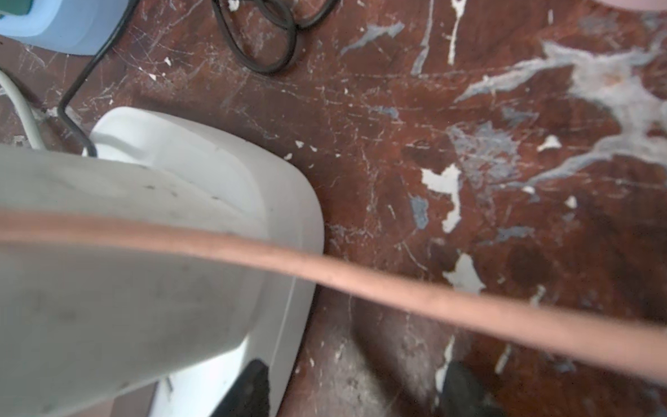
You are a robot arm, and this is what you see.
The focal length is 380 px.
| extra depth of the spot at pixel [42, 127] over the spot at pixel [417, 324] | 0.12 metres |
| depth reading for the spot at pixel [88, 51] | 0.19 metres |
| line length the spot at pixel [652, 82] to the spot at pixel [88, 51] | 0.23 metres |
